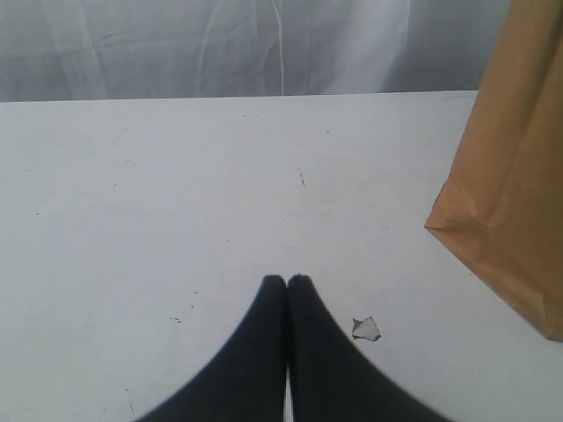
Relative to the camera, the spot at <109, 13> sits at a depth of 26.6 inches.
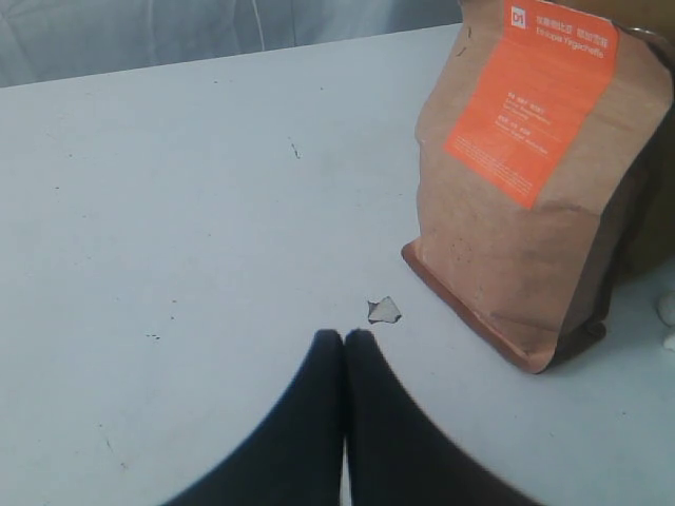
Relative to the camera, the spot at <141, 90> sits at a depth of 23.9 inches.
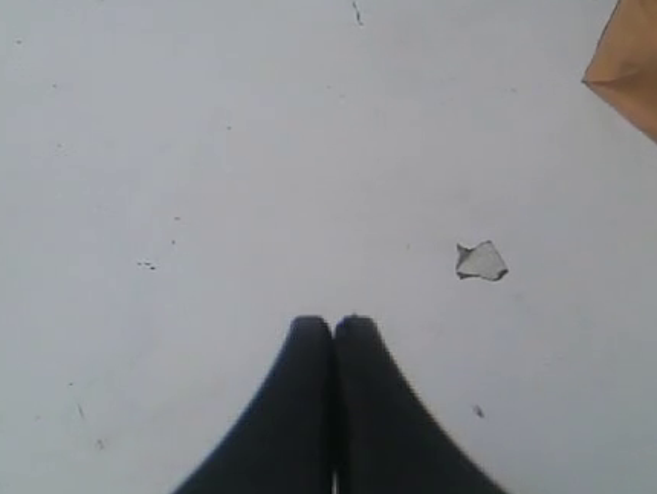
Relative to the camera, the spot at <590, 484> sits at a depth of 9.7 inches.
